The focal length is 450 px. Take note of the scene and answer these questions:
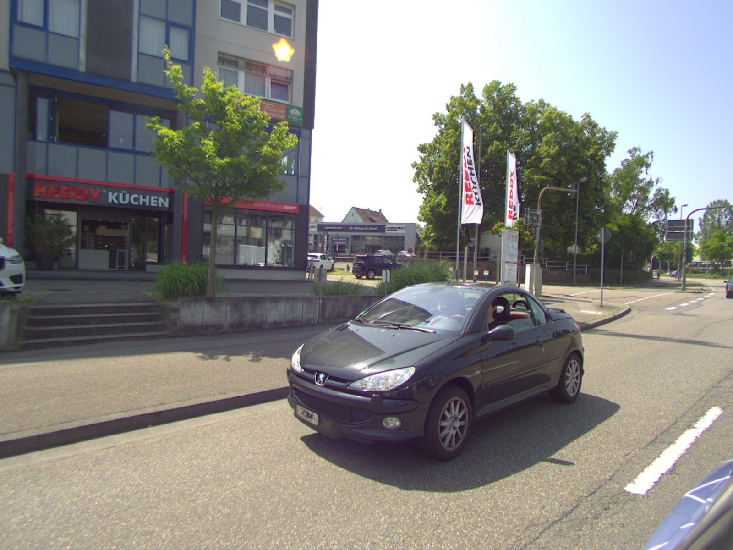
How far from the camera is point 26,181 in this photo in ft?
53.6

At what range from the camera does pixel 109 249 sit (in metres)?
22.0

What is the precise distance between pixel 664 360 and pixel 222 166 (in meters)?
8.50

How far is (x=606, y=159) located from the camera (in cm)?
4793

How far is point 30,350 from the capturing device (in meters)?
6.76

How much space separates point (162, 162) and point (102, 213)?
39.5ft

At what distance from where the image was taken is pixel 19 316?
23.7ft

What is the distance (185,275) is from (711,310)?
62.7 feet

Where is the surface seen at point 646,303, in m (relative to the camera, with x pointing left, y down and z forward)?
(-12.71, 1.23, 21.75)

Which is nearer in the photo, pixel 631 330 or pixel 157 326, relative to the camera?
pixel 157 326

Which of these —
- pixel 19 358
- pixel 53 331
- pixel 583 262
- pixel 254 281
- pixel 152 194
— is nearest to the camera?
pixel 19 358

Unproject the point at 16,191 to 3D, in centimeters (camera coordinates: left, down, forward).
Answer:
(1240, -284, 1521)

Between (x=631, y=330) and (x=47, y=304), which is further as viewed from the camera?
(x=631, y=330)

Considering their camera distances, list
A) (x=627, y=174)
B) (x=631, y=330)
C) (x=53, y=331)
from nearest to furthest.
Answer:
(x=53, y=331) < (x=631, y=330) < (x=627, y=174)

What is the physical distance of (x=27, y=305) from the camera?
7.85m

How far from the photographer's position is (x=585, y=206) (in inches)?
1890

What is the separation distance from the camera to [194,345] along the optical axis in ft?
25.1

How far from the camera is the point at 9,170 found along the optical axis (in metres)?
16.2

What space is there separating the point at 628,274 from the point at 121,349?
173 ft

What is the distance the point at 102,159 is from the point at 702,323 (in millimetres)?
21562

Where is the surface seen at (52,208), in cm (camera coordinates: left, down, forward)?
(1426, -290, 1967)

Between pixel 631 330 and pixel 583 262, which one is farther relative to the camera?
pixel 583 262

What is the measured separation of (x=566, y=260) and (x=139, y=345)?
46354 millimetres
